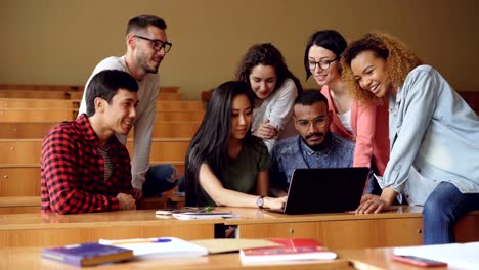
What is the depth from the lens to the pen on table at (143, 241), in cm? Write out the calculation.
Edges: (111, 242), (171, 239)
True size across the line of sight ≈ 12.8 cm
Size in the image = √((171 - 111)² + (242 - 239)²) = 60 px
Focal length ≈ 750 px
Distance from the camera = focal length × true size / size in the image = 750 × 12.8 / 60 = 160.0 cm
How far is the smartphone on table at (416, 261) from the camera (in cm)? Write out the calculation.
Edges: (392, 255), (445, 266)
True size across the line of sight ≈ 10.0 cm
Size in the image = √((445 - 392)² + (266 - 255)²) = 54 px
Distance from the camera = focal length × true size / size in the image = 750 × 10.0 / 54 = 138.9 cm
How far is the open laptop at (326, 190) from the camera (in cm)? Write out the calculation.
Edges: (288, 191), (363, 190)
True size across the line of sight ≈ 24.8 cm
Size in the image = √((363 - 288)² + (191 - 190)²) = 75 px
Distance from the camera = focal length × true size / size in the image = 750 × 24.8 / 75 = 248.0 cm
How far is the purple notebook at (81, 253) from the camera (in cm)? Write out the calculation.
Edges: (48, 259), (129, 249)
True size across the line of sight ≈ 15.2 cm
Size in the image = √((129 - 48)² + (259 - 249)²) = 82 px
Distance from the camera = focal length × true size / size in the image = 750 × 15.2 / 82 = 139.0 cm
